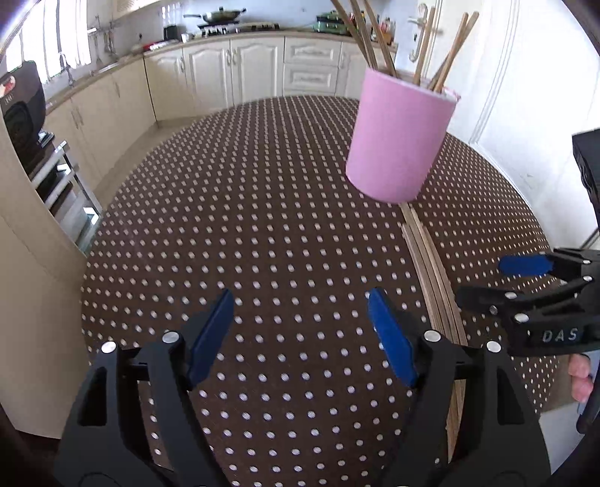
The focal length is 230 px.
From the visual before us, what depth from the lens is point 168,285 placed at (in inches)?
6.91

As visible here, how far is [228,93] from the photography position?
1.609m

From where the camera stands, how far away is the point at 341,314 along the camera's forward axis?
0.181 meters

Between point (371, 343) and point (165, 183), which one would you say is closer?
point (371, 343)

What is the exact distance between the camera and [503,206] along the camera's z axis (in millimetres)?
295

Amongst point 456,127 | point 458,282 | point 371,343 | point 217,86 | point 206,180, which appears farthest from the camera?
point 217,86

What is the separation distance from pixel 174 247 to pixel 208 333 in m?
0.148

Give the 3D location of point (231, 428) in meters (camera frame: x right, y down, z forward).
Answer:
(-0.052, 0.134, 0.119)

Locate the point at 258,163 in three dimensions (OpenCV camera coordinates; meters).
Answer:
(-0.056, -0.093, 0.279)

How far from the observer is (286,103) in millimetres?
372

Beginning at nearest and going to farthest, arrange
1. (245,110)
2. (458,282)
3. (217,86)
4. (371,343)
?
(371,343)
(458,282)
(245,110)
(217,86)

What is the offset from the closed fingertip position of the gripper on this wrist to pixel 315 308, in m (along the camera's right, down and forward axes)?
(0.009, 0.021, 0.051)

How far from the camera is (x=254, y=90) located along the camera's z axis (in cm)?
160.1

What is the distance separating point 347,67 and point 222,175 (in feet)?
5.693

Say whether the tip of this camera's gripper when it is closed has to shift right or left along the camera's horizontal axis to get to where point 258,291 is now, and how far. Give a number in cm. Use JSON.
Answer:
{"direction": "left", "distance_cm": 3.7}

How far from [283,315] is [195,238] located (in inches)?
4.33

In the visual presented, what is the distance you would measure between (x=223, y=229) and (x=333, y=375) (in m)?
0.163

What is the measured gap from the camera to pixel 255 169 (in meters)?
0.271

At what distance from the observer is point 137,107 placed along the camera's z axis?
4.525ft

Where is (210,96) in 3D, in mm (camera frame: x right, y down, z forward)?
(-793, -1201, 1619)

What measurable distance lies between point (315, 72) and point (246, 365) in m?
1.904

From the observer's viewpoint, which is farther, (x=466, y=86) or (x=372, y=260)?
(x=466, y=86)

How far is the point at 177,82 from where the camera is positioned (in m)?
1.472

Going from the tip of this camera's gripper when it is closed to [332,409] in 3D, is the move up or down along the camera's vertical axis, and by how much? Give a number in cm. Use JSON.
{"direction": "down", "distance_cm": 8.7}

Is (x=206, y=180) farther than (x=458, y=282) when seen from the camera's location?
Yes

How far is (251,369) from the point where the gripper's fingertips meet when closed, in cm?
7.3

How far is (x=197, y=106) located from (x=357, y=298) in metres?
2.168
